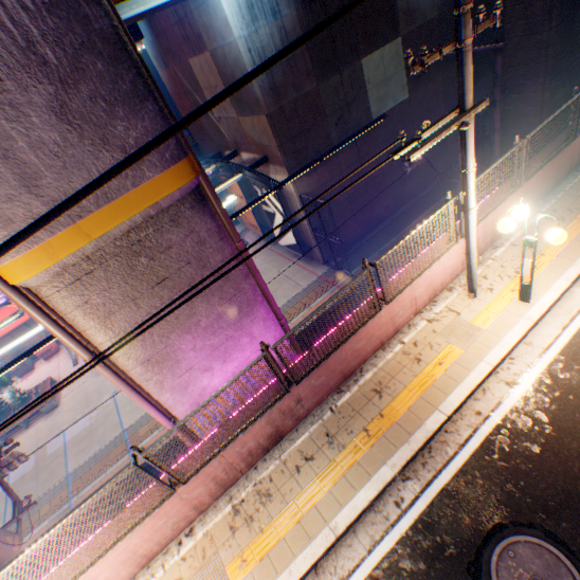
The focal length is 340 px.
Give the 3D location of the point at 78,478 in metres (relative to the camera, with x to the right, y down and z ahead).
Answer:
(-9.79, 8.78, 15.80)

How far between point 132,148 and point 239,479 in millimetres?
6111

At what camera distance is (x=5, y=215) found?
4.48 metres

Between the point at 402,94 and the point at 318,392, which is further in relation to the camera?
the point at 402,94

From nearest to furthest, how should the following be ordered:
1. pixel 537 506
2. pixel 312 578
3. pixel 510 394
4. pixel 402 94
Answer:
pixel 537 506 < pixel 312 578 < pixel 510 394 < pixel 402 94

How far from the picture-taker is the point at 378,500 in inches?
224

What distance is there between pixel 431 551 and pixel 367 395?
8.72ft

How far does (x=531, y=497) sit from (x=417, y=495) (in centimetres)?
163

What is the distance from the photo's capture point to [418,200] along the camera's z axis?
74.0ft

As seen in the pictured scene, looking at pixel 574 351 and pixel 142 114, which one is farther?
pixel 574 351

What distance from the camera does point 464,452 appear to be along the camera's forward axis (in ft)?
18.9

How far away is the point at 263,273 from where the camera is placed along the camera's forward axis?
74.9ft

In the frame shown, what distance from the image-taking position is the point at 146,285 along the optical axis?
19.3 feet

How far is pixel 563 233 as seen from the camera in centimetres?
569

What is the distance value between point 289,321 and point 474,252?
12.4 meters

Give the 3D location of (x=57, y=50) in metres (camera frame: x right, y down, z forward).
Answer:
(-2.82, -2.92, 4.18)

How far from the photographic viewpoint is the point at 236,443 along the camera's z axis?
617 cm

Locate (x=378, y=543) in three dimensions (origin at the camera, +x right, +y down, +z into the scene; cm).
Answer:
(139, 398, 527)

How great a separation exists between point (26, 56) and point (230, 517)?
7490 millimetres

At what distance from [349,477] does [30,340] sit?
25.9 metres

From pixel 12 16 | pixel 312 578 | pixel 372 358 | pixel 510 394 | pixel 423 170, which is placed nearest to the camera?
pixel 12 16

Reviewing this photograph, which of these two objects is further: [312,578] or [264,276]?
[264,276]

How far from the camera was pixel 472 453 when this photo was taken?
569 centimetres
